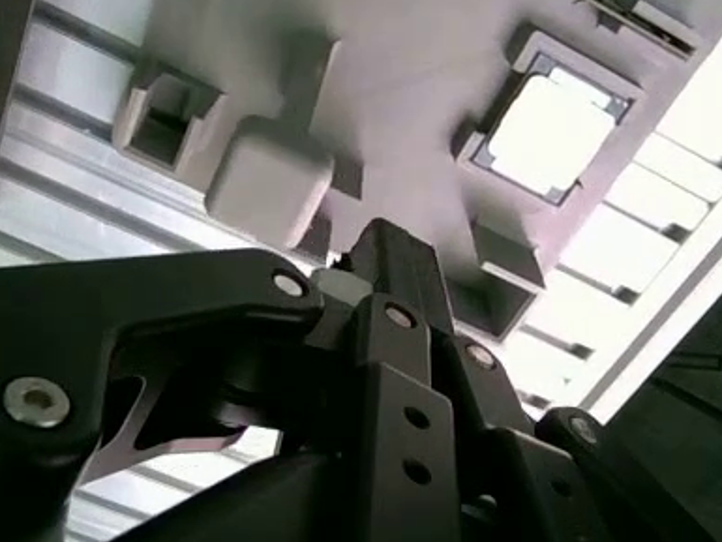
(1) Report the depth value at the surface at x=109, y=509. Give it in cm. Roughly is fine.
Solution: Roughly 47cm from the viewpoint.
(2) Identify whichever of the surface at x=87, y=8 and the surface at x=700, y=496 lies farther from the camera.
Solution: Probably the surface at x=700, y=496.
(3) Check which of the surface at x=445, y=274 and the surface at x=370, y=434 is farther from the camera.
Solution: The surface at x=445, y=274 is deeper.
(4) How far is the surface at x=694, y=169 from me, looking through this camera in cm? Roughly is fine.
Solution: Estimated at 35cm.
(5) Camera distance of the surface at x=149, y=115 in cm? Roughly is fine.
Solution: Roughly 32cm.
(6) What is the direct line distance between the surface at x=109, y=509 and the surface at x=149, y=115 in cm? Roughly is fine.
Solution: I'd say 27cm.
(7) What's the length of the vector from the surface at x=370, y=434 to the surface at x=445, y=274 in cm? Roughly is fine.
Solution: 29cm
